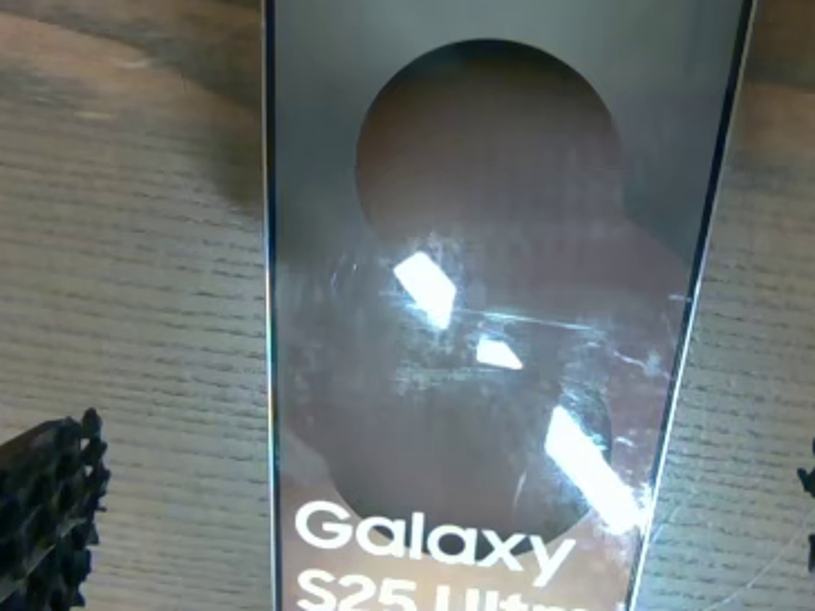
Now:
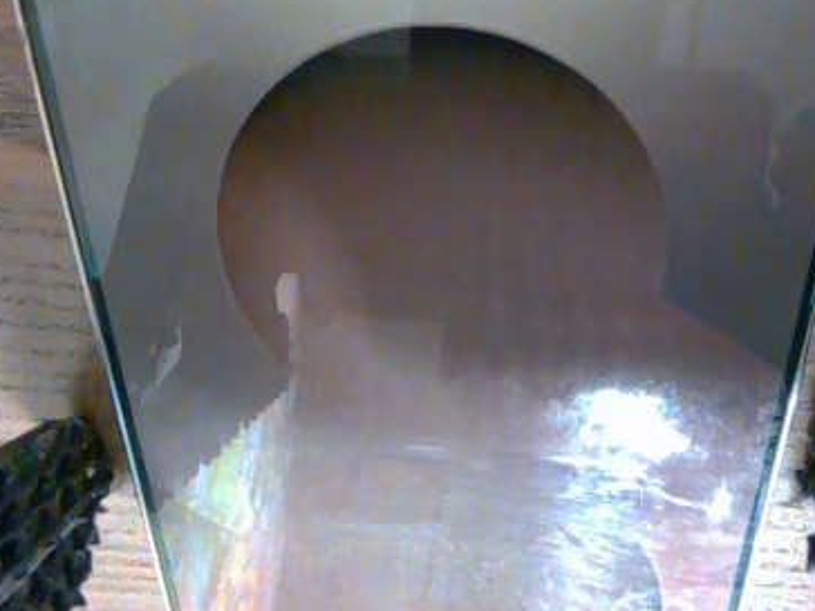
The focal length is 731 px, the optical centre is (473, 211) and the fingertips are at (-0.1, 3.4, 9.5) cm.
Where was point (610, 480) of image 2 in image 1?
[582, 340]
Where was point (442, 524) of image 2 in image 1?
[469, 370]
